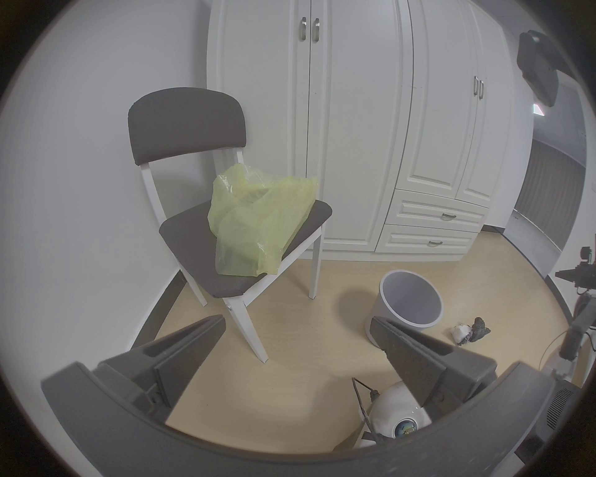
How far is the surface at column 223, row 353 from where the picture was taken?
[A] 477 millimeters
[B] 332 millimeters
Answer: A
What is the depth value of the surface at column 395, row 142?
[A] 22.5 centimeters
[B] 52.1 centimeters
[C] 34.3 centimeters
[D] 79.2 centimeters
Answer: B
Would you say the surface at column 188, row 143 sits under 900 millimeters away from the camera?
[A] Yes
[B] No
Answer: A
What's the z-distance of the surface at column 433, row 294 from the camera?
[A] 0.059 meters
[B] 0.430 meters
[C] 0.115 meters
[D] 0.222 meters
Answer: B
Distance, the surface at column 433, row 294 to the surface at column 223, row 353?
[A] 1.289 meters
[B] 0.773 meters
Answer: B
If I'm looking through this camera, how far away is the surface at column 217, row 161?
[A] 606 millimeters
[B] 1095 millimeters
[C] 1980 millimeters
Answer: A
